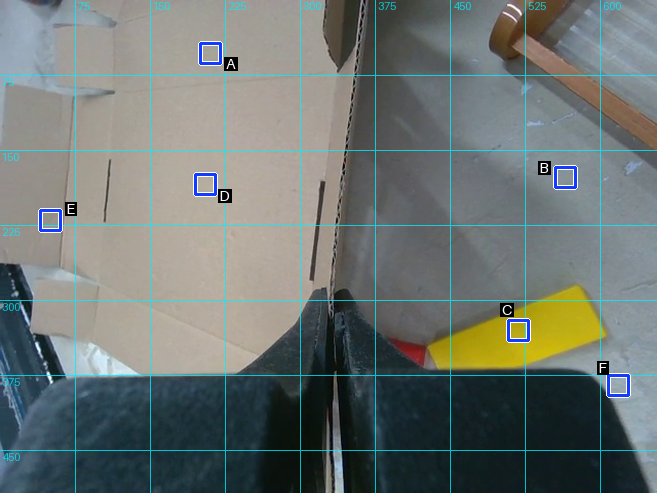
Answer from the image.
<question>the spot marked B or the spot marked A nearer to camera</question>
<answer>the spot marked B</answer>
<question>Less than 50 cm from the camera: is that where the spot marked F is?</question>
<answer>yes</answer>
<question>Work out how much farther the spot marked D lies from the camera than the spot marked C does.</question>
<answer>10.3 cm</answer>
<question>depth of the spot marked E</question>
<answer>38.5 cm</answer>
